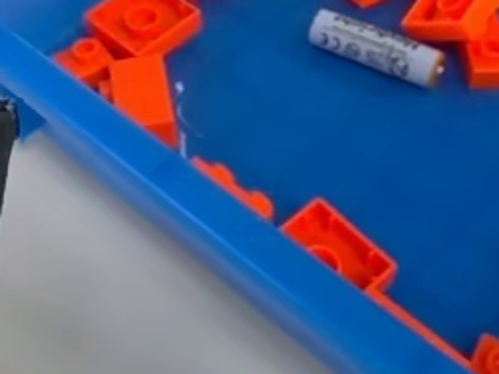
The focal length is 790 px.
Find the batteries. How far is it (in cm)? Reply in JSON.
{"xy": [376, 42], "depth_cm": 25.3}
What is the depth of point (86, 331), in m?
0.204
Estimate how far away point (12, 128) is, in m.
0.100
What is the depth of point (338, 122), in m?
0.247
